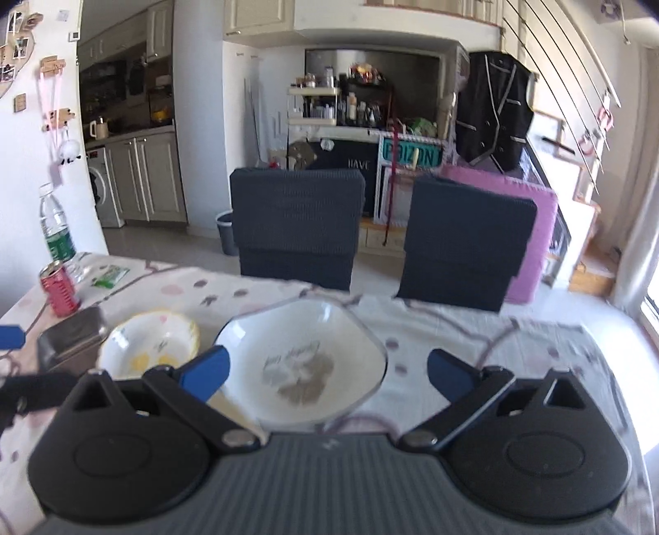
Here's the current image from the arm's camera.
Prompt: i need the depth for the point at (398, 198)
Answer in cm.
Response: 190.7 centimeters

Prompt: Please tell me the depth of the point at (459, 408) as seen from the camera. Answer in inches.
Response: 2.6 inches

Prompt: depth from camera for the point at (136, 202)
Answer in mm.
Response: 2346 millimeters

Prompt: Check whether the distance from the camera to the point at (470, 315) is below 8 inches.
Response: no

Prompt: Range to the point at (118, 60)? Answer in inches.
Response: 74.6 inches

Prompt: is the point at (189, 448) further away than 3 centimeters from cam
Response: yes

